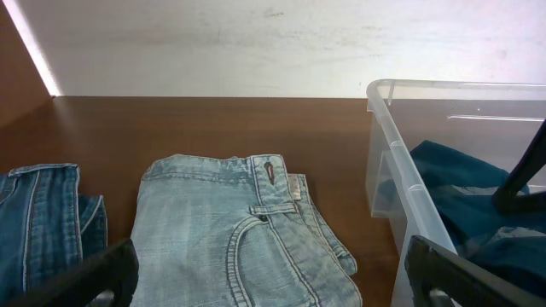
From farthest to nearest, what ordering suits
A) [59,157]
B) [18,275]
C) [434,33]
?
1. [434,33]
2. [59,157]
3. [18,275]

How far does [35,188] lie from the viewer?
0.956ft

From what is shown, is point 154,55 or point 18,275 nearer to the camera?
point 18,275

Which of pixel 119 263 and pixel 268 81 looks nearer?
pixel 119 263

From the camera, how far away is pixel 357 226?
317mm

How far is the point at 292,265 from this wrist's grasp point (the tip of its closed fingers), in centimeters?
15.9

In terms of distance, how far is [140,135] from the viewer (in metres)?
0.50

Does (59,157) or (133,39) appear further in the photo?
(133,39)

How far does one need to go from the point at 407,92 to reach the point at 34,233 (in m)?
0.40

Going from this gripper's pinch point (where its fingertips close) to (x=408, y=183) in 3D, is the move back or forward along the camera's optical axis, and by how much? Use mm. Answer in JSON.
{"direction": "forward", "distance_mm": 77}

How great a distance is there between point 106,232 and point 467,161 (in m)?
0.40

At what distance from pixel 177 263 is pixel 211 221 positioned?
2.02 inches

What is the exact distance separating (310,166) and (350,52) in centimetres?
28.9

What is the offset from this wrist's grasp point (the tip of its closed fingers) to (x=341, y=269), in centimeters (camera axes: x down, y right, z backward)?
(6.4, 5.9, -14.1)

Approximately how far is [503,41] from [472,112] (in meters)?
0.35

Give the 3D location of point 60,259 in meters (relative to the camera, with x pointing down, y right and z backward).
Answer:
(0.089, -0.181, -0.232)

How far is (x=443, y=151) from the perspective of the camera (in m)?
0.32

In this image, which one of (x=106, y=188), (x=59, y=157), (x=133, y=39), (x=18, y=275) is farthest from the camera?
(x=133, y=39)

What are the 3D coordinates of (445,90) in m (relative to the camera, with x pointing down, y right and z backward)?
(-0.072, 0.196, -0.313)

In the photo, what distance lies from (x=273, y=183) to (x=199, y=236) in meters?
0.10

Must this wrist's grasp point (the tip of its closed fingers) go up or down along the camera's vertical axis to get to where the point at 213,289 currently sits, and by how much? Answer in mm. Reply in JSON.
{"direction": "down", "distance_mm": 73}

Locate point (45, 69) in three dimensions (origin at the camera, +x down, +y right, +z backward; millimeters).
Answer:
(-194, -520, -624)

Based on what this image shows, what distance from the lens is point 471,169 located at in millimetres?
291

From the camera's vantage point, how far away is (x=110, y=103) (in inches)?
24.40

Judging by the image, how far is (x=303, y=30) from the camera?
0.55 m

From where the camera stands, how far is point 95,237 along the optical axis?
0.29 meters

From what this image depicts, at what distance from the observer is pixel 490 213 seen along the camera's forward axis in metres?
0.23
